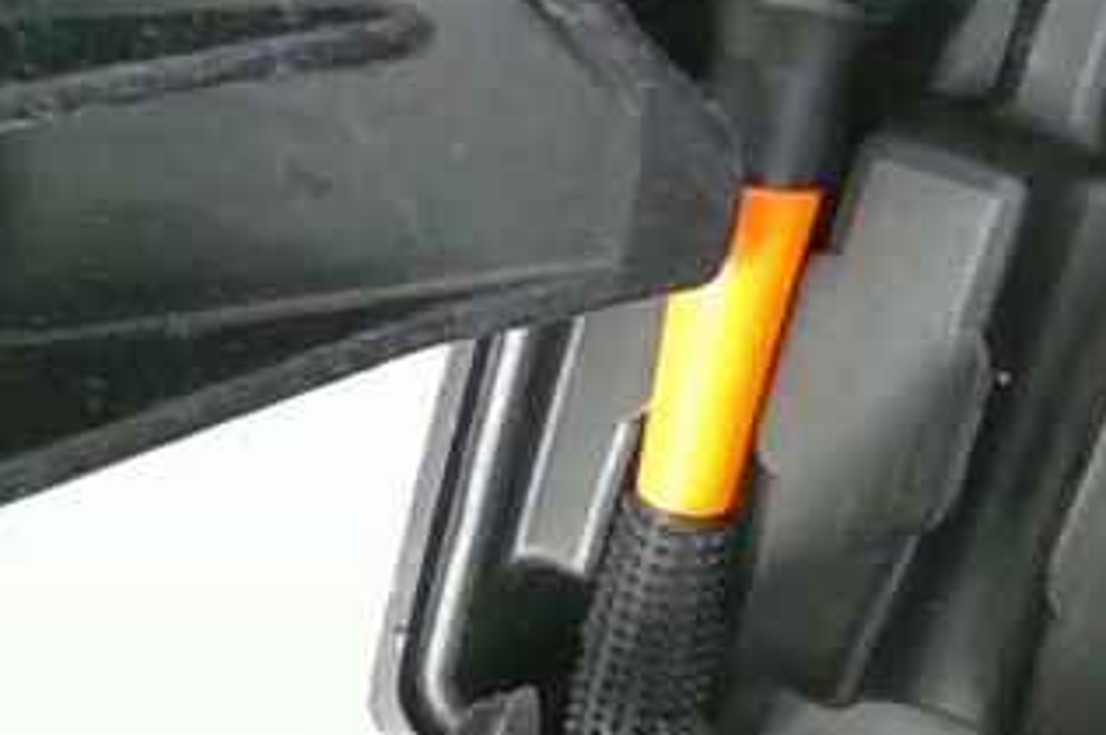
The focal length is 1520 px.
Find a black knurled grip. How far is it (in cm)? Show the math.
Location: (649, 670)
Endpoints: (574, 674), (708, 703)
Size in the image = √((708 − 574)² + (703 − 674)²) = 137 px
Actual size ≈ 1.4 cm
Depth = focal length × actual size / size in the image = 1520 × 1.4 / 137 = 15.5 cm
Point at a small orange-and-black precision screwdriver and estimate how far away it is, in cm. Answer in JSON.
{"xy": [792, 36], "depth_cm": 12.5}
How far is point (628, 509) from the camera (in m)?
0.147
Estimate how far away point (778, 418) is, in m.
0.141
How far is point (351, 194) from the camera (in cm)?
10.7
